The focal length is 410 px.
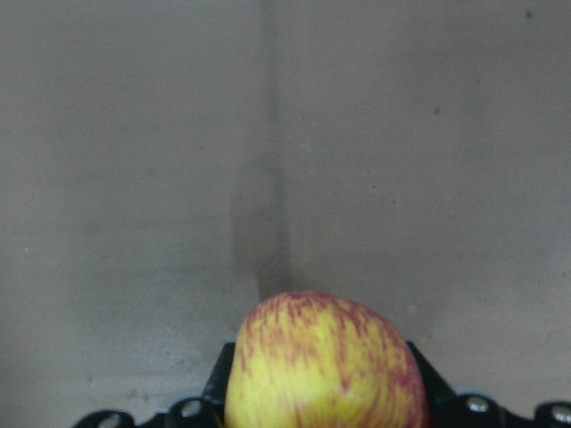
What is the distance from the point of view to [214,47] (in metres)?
0.150

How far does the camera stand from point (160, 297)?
0.532 feet

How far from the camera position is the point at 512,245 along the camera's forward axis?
156 millimetres

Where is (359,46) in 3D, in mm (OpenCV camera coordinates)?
(26, -60, 149)

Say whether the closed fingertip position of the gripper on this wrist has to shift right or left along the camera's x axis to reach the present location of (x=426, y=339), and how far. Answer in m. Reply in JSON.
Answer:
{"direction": "right", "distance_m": 0.042}

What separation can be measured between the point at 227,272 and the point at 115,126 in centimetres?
6.9

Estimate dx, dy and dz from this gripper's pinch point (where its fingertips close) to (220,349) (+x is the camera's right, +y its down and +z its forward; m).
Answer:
(-0.038, -0.004, 0.004)

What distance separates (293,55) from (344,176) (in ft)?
0.156

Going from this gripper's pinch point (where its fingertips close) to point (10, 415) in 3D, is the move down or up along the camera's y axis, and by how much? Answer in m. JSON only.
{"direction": "down", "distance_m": 0.026}

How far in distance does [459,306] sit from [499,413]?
0.056m

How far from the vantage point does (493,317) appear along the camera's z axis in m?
0.159

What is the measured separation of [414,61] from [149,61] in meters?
0.096

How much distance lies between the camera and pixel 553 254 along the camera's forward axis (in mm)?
156

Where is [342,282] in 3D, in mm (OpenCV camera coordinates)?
(21, 26, 159)

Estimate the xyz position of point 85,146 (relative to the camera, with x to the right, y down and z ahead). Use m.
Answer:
(-0.076, -0.025, 0.156)

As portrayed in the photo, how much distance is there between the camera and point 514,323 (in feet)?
0.522

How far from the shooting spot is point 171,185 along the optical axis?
0.515 ft

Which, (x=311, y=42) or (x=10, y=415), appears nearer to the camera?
(x=311, y=42)

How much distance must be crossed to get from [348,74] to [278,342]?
97mm

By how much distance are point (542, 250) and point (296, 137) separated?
10.1cm

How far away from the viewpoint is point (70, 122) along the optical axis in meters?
0.155

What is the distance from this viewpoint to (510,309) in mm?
158

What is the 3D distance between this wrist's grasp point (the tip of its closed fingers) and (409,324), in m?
0.038
